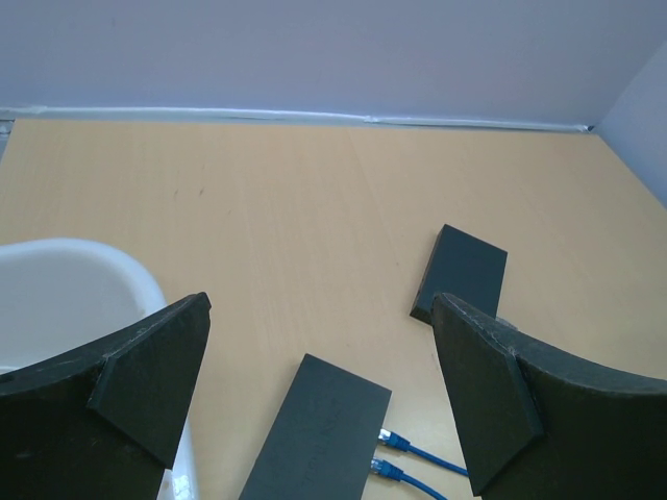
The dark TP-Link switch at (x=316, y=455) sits 14.5 inches from the camera.
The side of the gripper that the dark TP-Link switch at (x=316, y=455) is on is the left.
